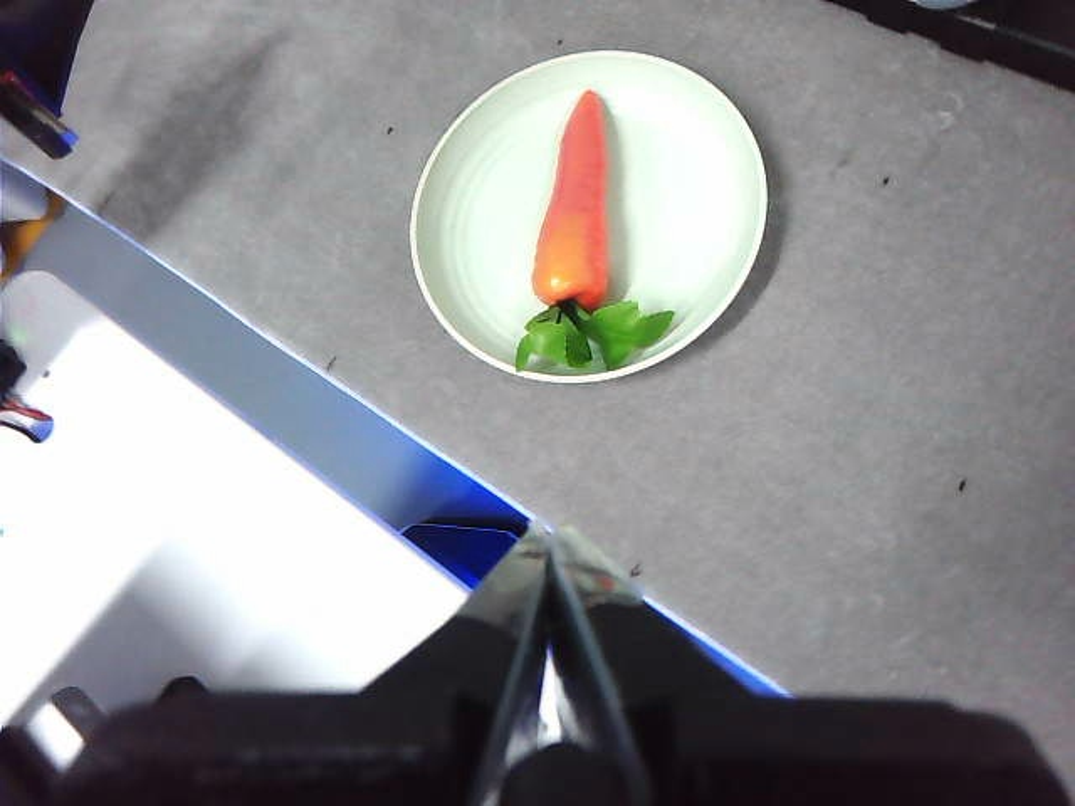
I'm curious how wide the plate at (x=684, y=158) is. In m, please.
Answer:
About 0.198 metres.
